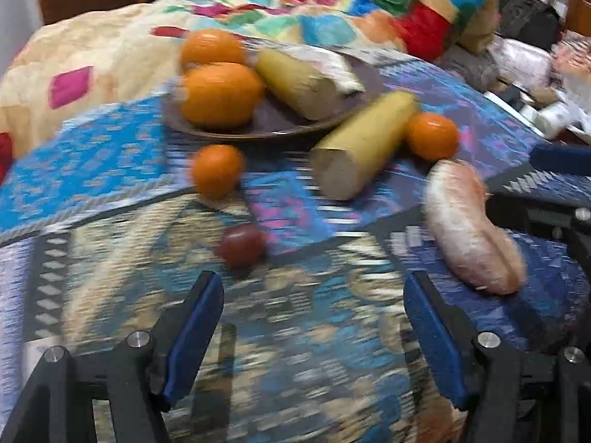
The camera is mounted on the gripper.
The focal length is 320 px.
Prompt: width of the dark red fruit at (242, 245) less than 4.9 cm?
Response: Yes

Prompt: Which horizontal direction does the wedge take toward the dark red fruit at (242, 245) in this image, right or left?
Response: Left

